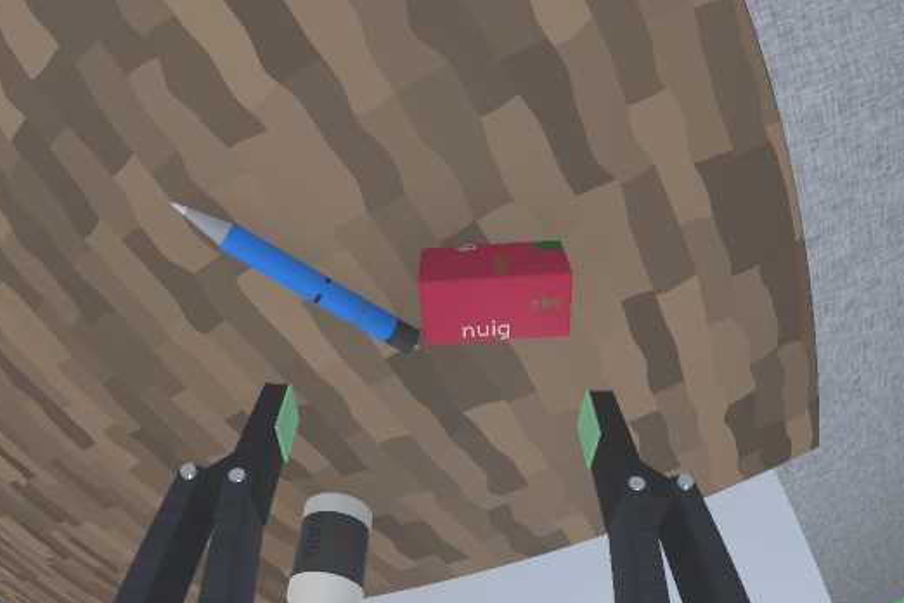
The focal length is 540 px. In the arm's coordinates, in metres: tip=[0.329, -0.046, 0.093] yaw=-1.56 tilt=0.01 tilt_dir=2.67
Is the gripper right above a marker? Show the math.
Marker: at (305, 281)
Spot straight below the gripper: (441, 309)
Gap right in the picture ≈ -0.060 m
Gap up in the picture ≈ 0.002 m
Picture right, in the arm's axes = (cos(yaw), sin(yaw)) = (cos(-1.56), sin(-1.56)) = (0.011, -1.000)
Picture up, in the arm's axes = (-sin(yaw), cos(yaw)) = (1.000, 0.011)
Move = gap right · picture right + gap up · picture up = -0.060 · (0.011, -1.000) + 0.002 · (1.000, 0.011) = (0.001, 0.060) m
Goal = tip + move = (0.329, -0.046) + (0.001, 0.060) = (0.330, 0.014) m
Distance to move = √(0.001² + 0.060²) = 0.060 m
Lined up (within 0.02 m)? 0.060 ≥ 0.02, so no
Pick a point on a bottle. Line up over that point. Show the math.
Bottle: at (328, 572)
Spot straight below the gripper: (441, 309)
Gap right in the picture ≈ -0.064 m
Gap up in the picture ≈ -0.169 m
Picture right, in the arm's axes = (cos(yaw), sin(yaw)) = (cos(-1.56), sin(-1.56)) = (0.011, -1.000)
Picture up, in the arm's axes = (-sin(yaw), cos(yaw)) = (1.000, 0.011)
Move = gap right · picture right + gap up · picture up = -0.064 · (0.011, -1.000) + (-0.169) · (1.000, 0.011) = (-0.170, 0.062) m
Goal = tip + move = (0.329, -0.046) + (-0.170, 0.062) = (0.159, 0.016) m
Distance to move = √((-0.170)² + 0.062²) = 0.181 m
Already lined up (within 0.02 m)? 0.181 ≥ 0.02, so no
